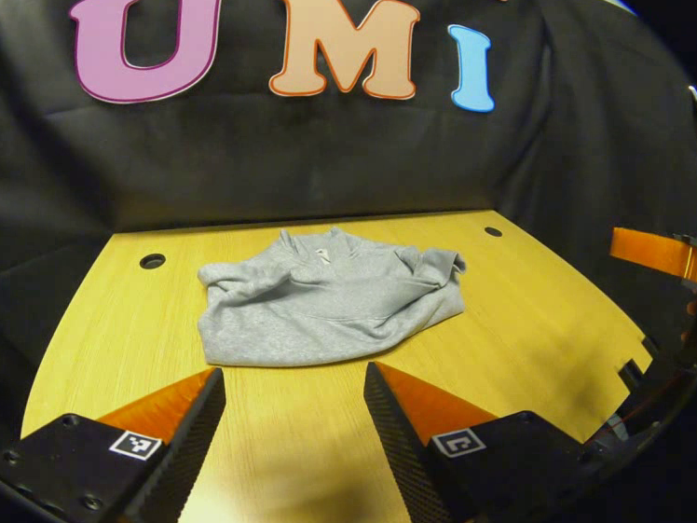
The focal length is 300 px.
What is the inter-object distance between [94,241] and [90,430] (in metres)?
0.639

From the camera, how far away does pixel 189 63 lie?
33.8cm

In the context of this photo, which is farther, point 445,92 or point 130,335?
point 445,92

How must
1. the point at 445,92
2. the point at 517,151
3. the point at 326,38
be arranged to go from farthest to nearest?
the point at 517,151 → the point at 445,92 → the point at 326,38

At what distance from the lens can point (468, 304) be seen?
1.602 ft

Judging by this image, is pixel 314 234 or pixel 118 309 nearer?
pixel 118 309

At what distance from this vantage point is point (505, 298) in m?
0.511

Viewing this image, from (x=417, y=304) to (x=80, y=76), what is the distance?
72.6 centimetres

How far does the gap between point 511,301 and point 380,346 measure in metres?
0.300

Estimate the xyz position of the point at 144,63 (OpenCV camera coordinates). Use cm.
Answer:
(-32.0, -37.6, 30.1)

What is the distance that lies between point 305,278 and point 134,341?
291 millimetres

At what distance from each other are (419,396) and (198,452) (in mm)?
100

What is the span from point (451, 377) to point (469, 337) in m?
0.092

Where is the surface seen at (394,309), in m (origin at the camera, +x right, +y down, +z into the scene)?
(0.069, 0.080, 0.430)

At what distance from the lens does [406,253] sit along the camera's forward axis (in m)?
0.568

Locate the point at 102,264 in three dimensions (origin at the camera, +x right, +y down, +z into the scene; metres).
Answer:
(-0.474, 0.014, 0.435)

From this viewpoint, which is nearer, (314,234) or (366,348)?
(366,348)

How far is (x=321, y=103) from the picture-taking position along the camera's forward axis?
1.598 ft

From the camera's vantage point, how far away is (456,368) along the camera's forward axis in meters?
0.369

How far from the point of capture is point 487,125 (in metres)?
0.641

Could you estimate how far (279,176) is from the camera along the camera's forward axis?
1.841ft

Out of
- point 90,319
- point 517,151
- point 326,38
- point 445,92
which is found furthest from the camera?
point 517,151

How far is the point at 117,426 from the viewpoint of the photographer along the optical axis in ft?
0.230
